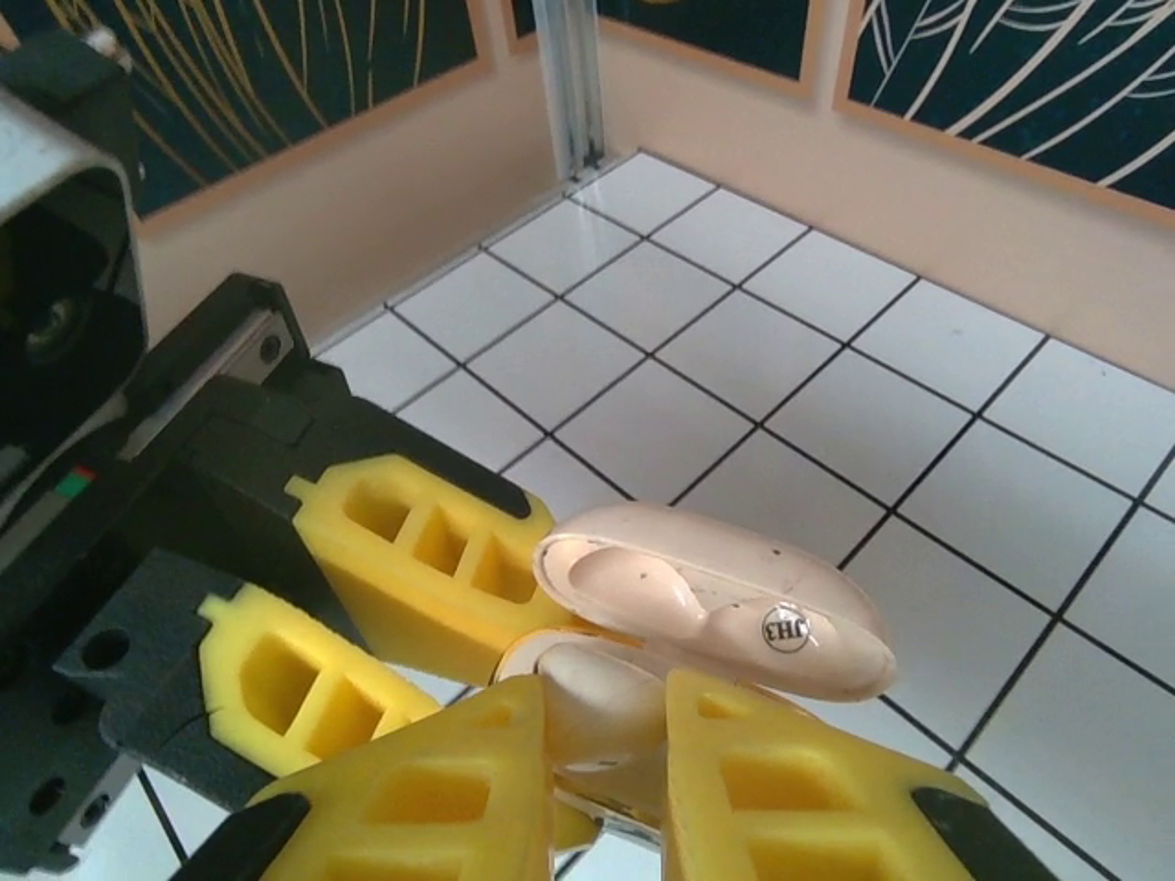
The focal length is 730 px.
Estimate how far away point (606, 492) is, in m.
0.462
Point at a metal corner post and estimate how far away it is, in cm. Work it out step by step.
Location: (581, 83)
Edges: (546, 92), (599, 89)
Apparent size = √((599 − 546)² + (92 − 89)²) = 53 px
Actual size ≈ 5.2 cm
Depth = focal length × actual size / apparent size = 730 × 5.2 / 53 = 71.6 cm
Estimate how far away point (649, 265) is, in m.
0.599
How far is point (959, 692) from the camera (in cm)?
36.6
